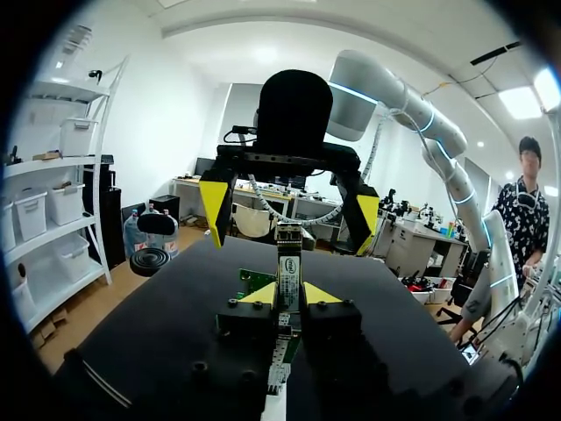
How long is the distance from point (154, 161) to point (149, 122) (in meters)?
0.554

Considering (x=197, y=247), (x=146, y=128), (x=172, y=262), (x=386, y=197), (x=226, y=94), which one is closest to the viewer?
(x=172, y=262)

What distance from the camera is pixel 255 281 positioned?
185mm

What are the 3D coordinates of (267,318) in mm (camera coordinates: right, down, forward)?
(-9, 43, 68)

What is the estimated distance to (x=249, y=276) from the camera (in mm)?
184

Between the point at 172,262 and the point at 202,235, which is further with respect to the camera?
the point at 202,235

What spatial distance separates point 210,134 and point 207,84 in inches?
39.01

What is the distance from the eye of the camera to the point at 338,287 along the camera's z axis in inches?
17.65

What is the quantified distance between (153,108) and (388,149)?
3681 mm

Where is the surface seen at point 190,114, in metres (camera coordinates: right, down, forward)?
(-1.607, -1.635, 2.377)

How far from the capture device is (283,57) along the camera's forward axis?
70.00 inches

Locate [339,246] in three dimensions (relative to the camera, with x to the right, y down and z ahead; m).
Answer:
(0.581, 0.361, 2.046)

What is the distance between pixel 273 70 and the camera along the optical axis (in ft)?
7.109

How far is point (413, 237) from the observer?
5.174 feet

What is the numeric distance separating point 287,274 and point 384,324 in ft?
1.143

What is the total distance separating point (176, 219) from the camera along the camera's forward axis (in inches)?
88.88

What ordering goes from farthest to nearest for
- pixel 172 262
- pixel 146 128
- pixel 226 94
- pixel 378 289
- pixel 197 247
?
pixel 226 94 > pixel 146 128 > pixel 197 247 > pixel 378 289 > pixel 172 262

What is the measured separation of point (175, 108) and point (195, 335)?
2889mm

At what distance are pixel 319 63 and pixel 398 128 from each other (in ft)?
6.015

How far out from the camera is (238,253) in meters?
0.542

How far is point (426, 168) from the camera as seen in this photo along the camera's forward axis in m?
2.702

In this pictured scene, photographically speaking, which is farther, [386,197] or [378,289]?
[386,197]

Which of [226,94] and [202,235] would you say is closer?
[202,235]
